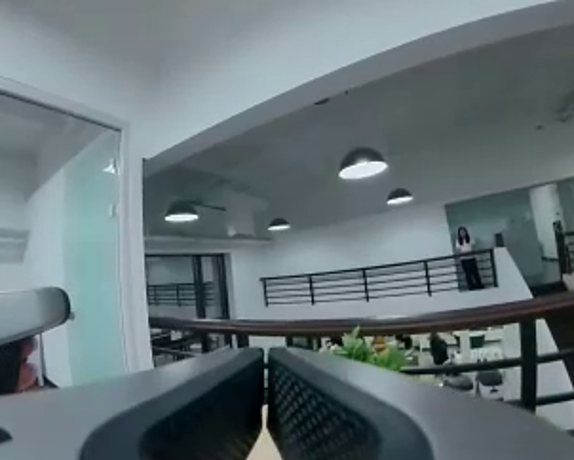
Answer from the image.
The z-distance from the camera to the point at (x=487, y=29) is 3.2 ft.
Measured from the camera, the closer of the point at (x=234, y=261) and the point at (x=244, y=322) is the point at (x=244, y=322).
The point at (x=392, y=356) is at a depth of 2.8 ft.
The range from the camera to the point at (x=420, y=284) is 20.7 ft.
The picture puts the point at (x=232, y=21) at a depth of 5.4 ft.
The scene depth at the point at (x=122, y=103) is 5.9 ft.
